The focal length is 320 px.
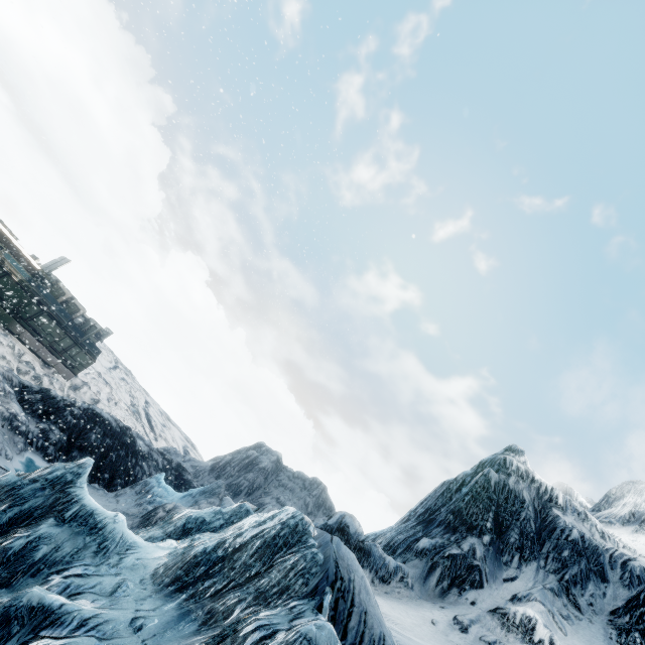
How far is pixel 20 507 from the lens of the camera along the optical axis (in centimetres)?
452

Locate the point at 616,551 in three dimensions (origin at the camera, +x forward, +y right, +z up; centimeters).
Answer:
(1770, 1613, -1259)

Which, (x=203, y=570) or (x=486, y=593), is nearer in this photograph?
(x=203, y=570)

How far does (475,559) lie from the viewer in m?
15.6

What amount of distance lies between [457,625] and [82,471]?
47.6 ft

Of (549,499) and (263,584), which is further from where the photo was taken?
(549,499)

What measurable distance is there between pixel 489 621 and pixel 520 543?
5.63m

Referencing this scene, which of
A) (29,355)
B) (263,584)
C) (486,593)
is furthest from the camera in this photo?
(29,355)

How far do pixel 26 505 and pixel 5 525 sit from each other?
0.30 meters

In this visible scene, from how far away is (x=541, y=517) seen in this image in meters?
18.7

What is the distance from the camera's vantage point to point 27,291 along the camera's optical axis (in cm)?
2478

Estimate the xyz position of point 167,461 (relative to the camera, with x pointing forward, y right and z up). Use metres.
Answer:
(26.30, -12.61, -11.30)

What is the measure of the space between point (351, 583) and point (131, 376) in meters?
64.1

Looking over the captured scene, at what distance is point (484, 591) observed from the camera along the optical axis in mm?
14234

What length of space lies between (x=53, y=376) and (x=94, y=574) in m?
29.7

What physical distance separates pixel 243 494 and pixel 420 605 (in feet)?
80.6

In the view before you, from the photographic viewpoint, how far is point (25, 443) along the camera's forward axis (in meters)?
14.3

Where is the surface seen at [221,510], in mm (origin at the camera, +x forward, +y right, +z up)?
(7578, -2380, -4417)

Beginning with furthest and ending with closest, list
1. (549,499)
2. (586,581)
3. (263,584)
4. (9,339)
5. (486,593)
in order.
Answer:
(9,339), (549,499), (586,581), (486,593), (263,584)

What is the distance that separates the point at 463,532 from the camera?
17156 millimetres

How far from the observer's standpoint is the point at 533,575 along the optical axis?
15367mm

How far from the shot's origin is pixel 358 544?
1473cm

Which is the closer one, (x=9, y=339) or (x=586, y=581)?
(x=586, y=581)
